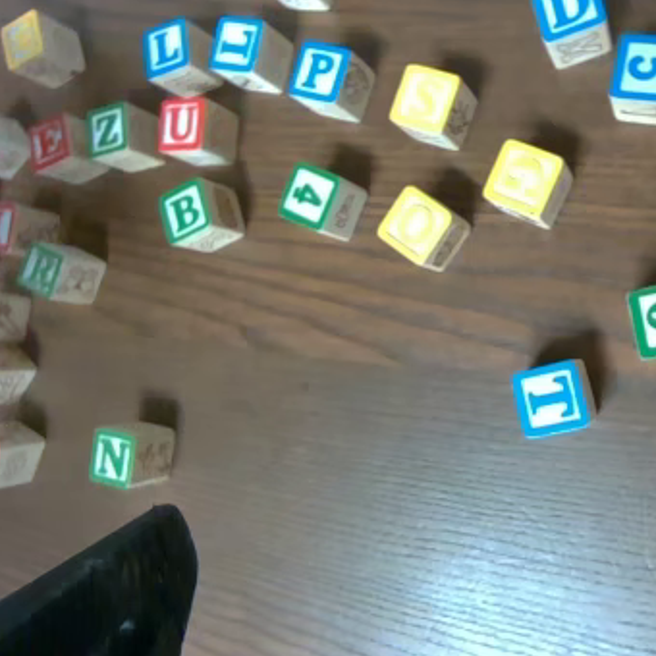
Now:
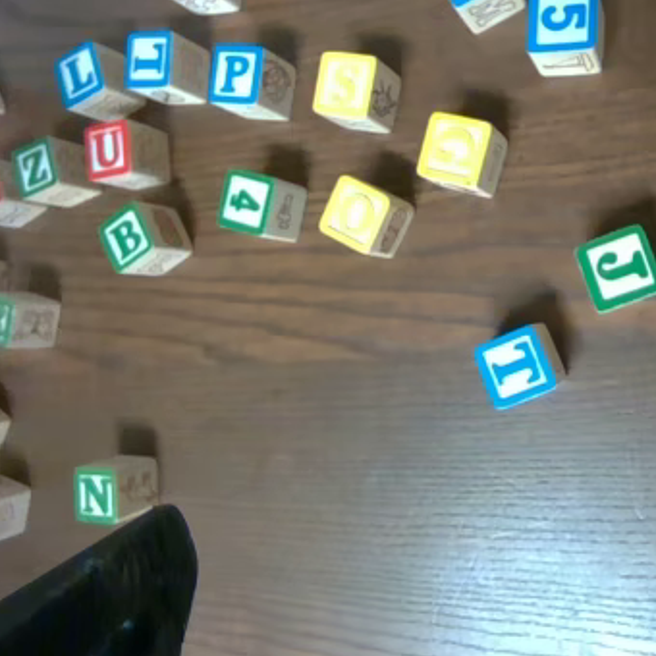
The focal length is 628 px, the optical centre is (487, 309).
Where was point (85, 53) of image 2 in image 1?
[176, 28]
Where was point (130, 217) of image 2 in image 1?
[192, 192]
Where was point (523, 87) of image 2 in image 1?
[597, 127]
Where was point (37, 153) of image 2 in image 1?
[112, 116]
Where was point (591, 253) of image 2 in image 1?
[643, 300]
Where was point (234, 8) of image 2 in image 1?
[324, 8]
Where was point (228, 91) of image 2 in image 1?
[309, 87]
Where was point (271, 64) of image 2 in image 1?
[354, 67]
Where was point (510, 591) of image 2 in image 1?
[506, 619]
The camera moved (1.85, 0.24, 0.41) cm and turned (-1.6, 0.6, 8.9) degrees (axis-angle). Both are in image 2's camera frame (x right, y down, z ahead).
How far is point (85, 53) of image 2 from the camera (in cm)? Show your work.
Match in image 1: (176, 28)
Lens distortion: small
Without the rotation = (176, 28) rotated by (1.6, -0.6, -8.9) degrees = (122, 58)
Disparity in x = 122 - 85 = 37 px
Pixels from centre = 122 - 487 = -365 px
Depth = (focal length * move right - pixels from centre * move ahead) / disparity = (628 * 1.85 - (-365) * 0.41) / 37 = (1161.8 - (-149.65)) / 37 = 1311.45 / 37 = 35.4 cm
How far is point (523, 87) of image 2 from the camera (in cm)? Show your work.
Match in image 1: (597, 127)
Lens distortion: small
Without the rotation = (597, 127) rotated by (1.6, -0.6, -8.9) degrees = (560, 94)
Disparity in x = 560 - 523 = 37 px
Pixels from centre = 560 - 487 = 73 px
Depth = (focal length * move right - pixels from centre * move ahead) / disparity = (628 * 1.85 - 73 * 0.41) / 37 = (1161.8 - 29.93) / 37 = 1131.87 / 37 = 30.6 cm
